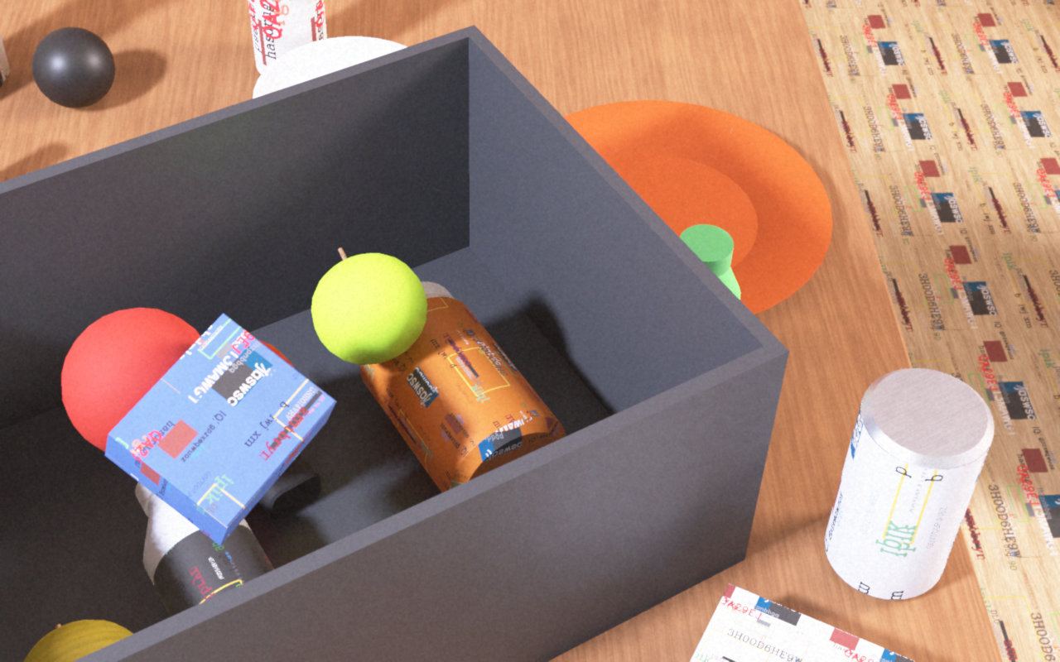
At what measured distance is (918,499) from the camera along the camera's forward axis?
78.3 cm

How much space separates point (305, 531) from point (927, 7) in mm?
2155

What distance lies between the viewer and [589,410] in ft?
3.073

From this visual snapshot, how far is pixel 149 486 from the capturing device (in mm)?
733

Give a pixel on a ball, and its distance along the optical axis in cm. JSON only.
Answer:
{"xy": [73, 67], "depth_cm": 108.4}

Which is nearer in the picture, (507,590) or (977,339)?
(507,590)

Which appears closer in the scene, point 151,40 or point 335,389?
point 335,389

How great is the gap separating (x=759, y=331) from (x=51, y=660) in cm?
36.9

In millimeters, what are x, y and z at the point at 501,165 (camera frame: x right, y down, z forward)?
(-17, -99, 938)

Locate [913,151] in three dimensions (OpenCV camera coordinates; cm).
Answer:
(60.3, -28.2, 247.5)

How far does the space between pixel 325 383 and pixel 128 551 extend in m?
0.158

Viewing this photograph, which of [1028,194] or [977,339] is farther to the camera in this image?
[1028,194]

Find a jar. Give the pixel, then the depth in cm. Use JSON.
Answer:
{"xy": [460, 397], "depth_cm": 84.5}

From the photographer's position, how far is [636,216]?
2.663 feet

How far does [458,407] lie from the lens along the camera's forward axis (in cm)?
84.2

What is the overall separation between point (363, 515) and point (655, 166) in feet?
1.155

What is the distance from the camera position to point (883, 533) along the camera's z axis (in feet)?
2.658

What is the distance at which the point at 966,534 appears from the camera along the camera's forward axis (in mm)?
1963

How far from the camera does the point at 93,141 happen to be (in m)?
1.100
